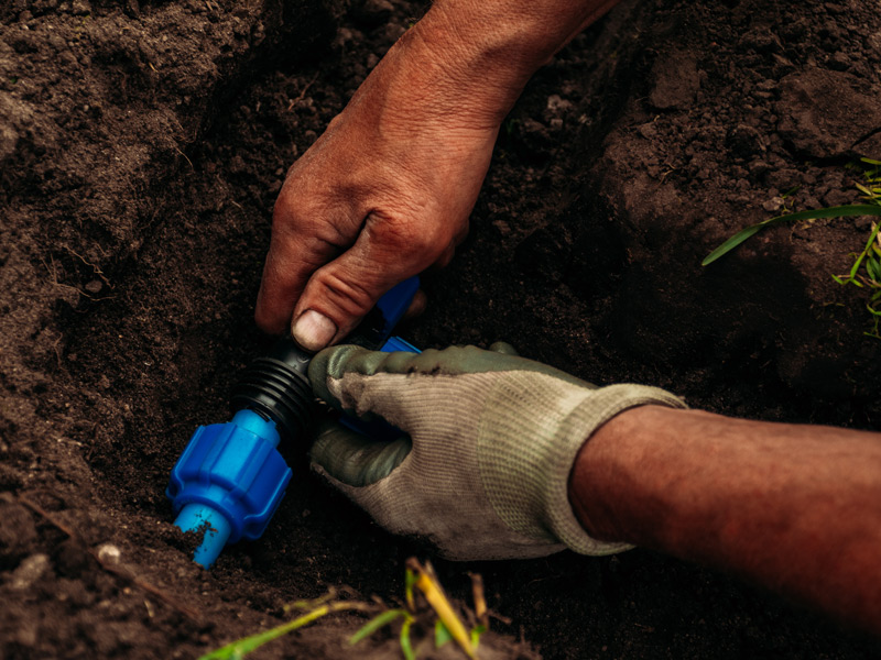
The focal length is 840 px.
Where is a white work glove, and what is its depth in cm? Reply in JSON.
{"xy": [465, 447], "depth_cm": 32.4}
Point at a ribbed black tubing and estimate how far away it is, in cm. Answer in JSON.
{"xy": [279, 389], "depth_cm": 36.6}
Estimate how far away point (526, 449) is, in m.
0.304
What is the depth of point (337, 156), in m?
0.375
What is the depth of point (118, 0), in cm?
37.4
